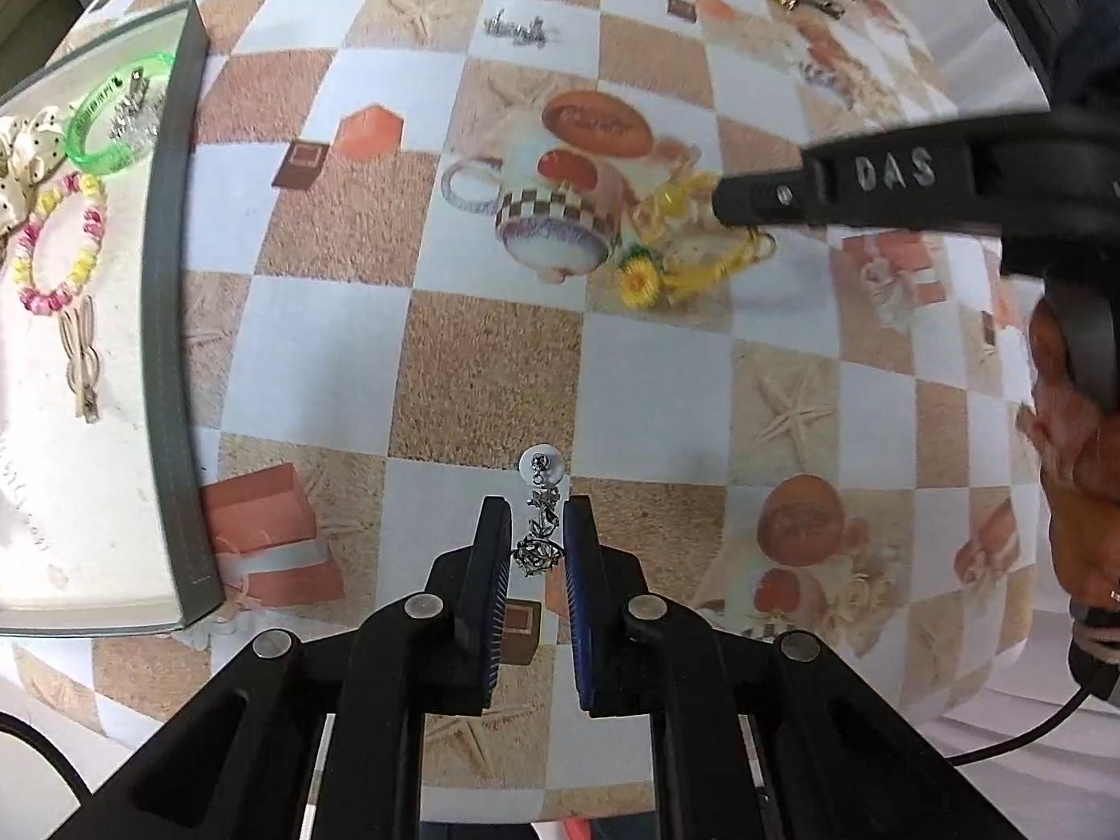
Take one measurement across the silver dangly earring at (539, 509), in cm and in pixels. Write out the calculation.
Actual span ≈ 3.8 cm
Edge pixels: (536, 574), (544, 444)
Span in pixels = √((544 − 536)² + (574 − 444)²) = 130 px
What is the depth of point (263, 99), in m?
0.18
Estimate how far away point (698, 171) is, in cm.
21.5
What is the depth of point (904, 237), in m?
0.24
